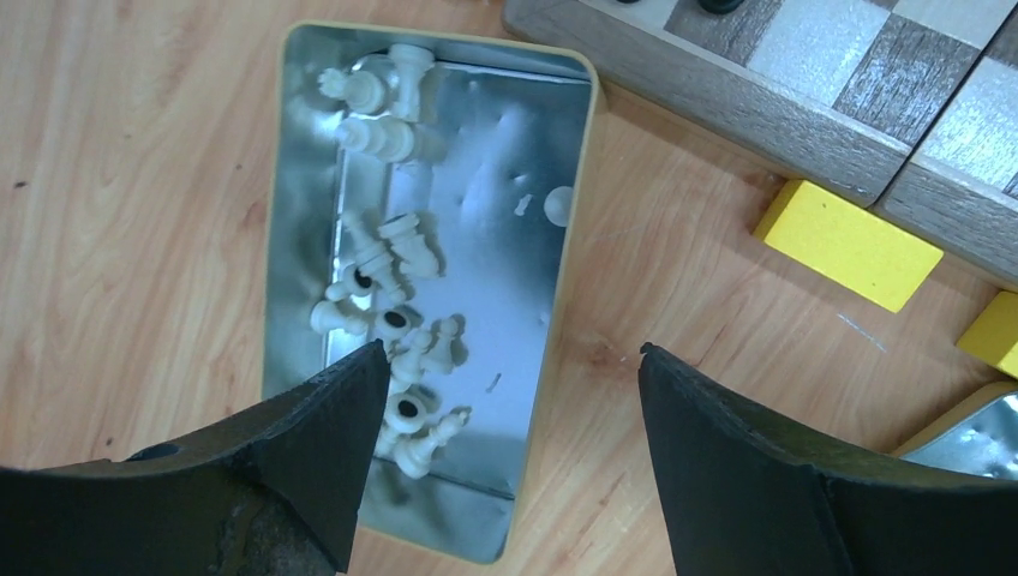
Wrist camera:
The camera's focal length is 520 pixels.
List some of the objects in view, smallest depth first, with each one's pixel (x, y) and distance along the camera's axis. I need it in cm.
- wooden chessboard: [910, 107], 16.0 cm
- yellow block: [834, 238], 17.2 cm
- metal tray: [978, 436], 18.4 cm
- white chess piece: [412, 63], 19.4 cm
- white chess piece: [361, 90], 19.9 cm
- white chess piece: [390, 139], 20.6 cm
- white chess piece: [557, 204], 21.1 cm
- metal tray: [505, 124], 21.1 cm
- white chess piece: [372, 258], 21.9 cm
- white chess piece: [403, 237], 21.9 cm
- white chess piece: [352, 282], 22.7 cm
- white chess piece: [406, 370], 22.8 cm
- white chess piece: [438, 359], 22.8 cm
- white chess piece: [325, 317], 22.9 cm
- white chess piece: [391, 325], 23.1 cm
- white chess piece: [414, 456], 23.2 cm

